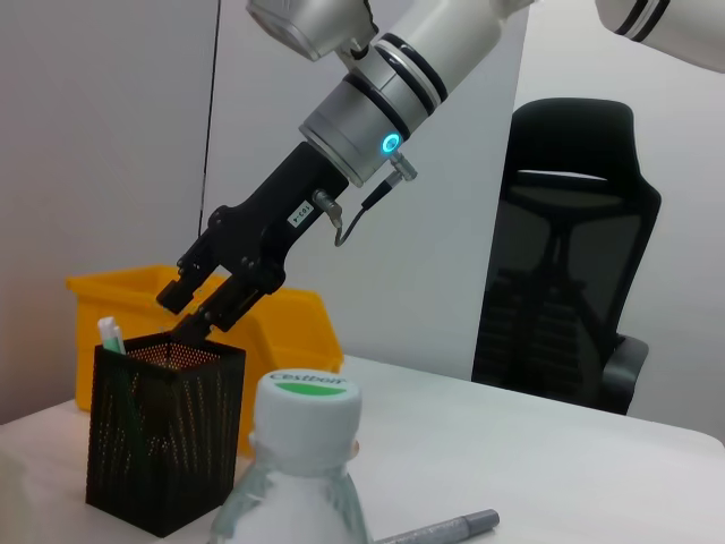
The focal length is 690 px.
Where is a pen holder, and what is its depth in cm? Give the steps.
Position in the image: (164, 443)
Edge pixels: (90, 430), (237, 439)
Apparent span = sqrt((237 - 90)^2 + (439 - 430)^2) = 147 px
True span ≈ 9.6 cm
Depth = focal length * true span / apparent span = 690 * 9.6 / 147 = 45.1 cm
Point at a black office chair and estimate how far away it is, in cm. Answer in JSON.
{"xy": [566, 251], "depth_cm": 175.9}
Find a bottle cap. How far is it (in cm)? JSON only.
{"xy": [304, 397], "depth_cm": 19.2}
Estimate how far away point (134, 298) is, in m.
0.58
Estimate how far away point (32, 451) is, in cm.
53.6
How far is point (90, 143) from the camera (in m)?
0.73
